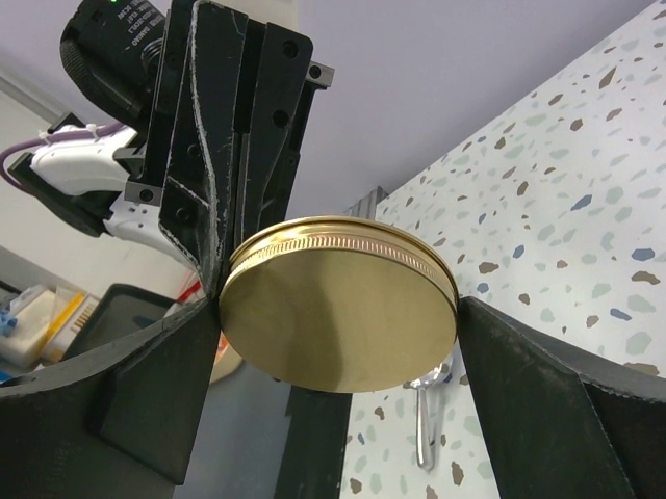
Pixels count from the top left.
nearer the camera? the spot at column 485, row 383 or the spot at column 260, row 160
spot at column 485, row 383
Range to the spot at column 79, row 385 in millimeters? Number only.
70
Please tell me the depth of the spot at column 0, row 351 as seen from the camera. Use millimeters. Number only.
1790
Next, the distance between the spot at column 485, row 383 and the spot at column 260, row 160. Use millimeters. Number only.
115
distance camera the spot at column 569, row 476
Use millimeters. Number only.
76
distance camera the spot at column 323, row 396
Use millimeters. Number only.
521
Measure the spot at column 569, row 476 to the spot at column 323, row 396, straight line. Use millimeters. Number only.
471
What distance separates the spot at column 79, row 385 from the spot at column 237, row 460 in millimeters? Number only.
603
